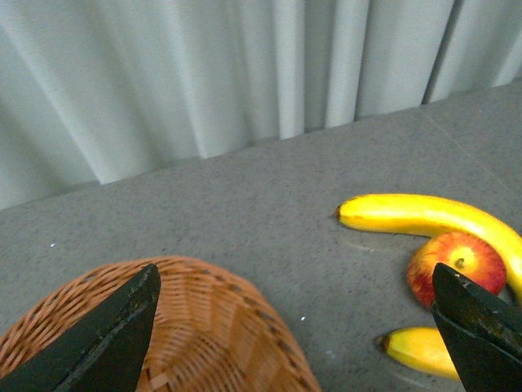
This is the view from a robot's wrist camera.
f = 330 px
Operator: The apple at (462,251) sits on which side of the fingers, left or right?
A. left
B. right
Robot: B. right
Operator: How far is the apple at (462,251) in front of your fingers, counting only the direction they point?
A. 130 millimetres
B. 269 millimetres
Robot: A. 130 millimetres
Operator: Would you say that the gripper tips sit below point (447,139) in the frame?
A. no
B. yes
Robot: B. yes
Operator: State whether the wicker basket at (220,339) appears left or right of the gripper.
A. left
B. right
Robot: A. left
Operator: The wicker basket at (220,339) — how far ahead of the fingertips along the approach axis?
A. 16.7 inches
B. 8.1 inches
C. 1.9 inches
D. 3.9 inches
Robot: D. 3.9 inches
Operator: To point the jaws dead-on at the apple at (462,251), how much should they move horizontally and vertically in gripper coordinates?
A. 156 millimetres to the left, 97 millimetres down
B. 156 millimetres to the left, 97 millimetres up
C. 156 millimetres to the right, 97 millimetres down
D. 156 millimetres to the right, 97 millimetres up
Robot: C. 156 millimetres to the right, 97 millimetres down
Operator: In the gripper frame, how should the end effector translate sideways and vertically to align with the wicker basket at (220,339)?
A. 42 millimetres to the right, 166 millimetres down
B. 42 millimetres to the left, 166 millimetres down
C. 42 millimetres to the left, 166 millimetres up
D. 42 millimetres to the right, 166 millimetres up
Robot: B. 42 millimetres to the left, 166 millimetres down
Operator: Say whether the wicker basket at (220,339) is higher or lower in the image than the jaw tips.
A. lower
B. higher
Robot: A. lower
